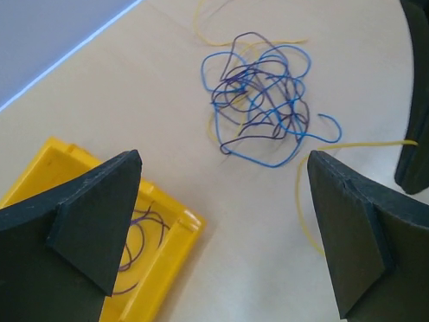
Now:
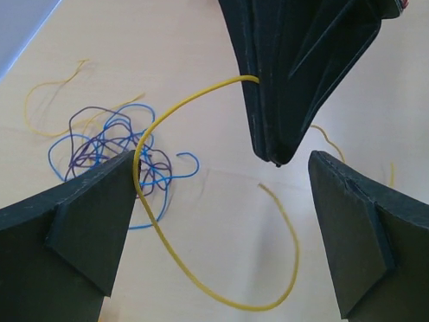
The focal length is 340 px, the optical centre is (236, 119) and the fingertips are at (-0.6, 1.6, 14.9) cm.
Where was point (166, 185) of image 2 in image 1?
[299, 138]
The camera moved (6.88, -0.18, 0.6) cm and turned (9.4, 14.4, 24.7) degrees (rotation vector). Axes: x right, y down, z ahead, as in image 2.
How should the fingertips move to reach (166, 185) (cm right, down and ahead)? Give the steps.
Match in image 1: (299, 138)
Lens distortion: small
Without the rotation = (299, 138) rotated by (-9.4, -14.4, -24.7) degrees = (230, 183)
Parallax in x = 230 - 166 = 64 px
Pixels from centre = 230 - 236 = -6 px
Depth = (focal length * move right - pixels from centre * move ahead) / parallax = (340 * 6.88 - (-6) * 0.6) / 64 = (2339.2 - (-3.6)) / 64 = 2342.8 / 64 = 36.6 cm
Right of the camera = (x - centre x) * depth / focal length = (166 - 236) * 36.6 / 340 = -7.5 cm
Down from the camera = (y - centre y) * depth / focal length = (185 - 119) * 36.6 / 340 = 7.1 cm
Offset = (right, down, depth) - fingertips = (-7.5, 7.1, 36.6) - (-0.6, 1.6, 14.9) = (-6.9, 5.5, 21.7) cm
Between the fingers? no
